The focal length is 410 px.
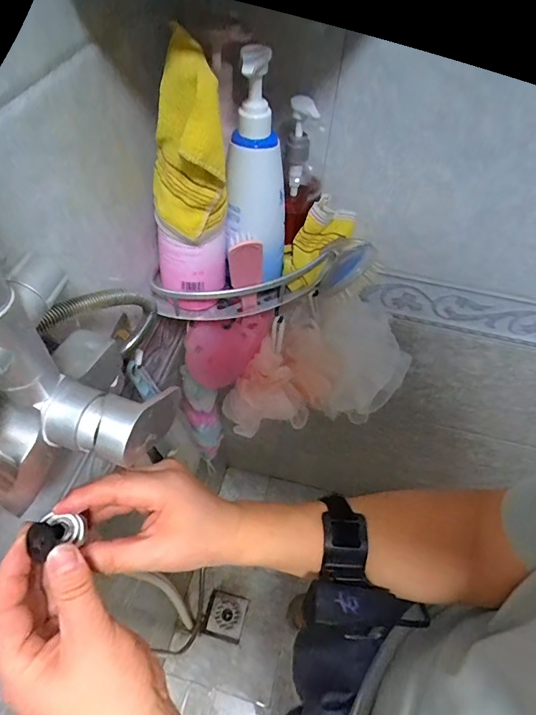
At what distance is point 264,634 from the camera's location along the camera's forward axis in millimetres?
1104

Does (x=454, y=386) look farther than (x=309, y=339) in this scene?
Yes

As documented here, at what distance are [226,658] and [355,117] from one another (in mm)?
1230

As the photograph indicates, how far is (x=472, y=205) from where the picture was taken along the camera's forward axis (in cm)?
44.1

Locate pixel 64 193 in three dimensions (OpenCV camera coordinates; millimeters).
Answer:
(-149, -120, 300)

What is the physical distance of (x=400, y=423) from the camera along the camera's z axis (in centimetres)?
87.3

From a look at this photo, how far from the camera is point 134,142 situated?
0.371 m

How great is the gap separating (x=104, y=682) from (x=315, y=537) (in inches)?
6.73

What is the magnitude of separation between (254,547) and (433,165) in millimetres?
390

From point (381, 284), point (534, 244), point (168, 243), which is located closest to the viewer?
point (168, 243)

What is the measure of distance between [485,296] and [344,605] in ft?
1.409

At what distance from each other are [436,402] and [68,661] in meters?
0.708

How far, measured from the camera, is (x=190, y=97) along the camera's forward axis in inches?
11.70

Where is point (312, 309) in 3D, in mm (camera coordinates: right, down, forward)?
(59, -63, 544)

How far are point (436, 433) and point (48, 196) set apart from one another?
0.823m

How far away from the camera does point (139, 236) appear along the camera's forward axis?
419 millimetres

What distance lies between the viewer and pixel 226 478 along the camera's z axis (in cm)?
132.0

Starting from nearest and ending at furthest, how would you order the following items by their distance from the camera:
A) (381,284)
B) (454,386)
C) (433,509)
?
(433,509) < (381,284) < (454,386)

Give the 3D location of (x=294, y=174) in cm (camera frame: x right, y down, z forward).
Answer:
(2.8, -19.7, 44.1)

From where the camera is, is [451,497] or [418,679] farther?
[451,497]

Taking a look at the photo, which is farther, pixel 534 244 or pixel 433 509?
pixel 534 244

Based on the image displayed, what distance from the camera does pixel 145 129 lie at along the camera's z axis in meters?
0.375

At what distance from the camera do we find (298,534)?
33.3cm
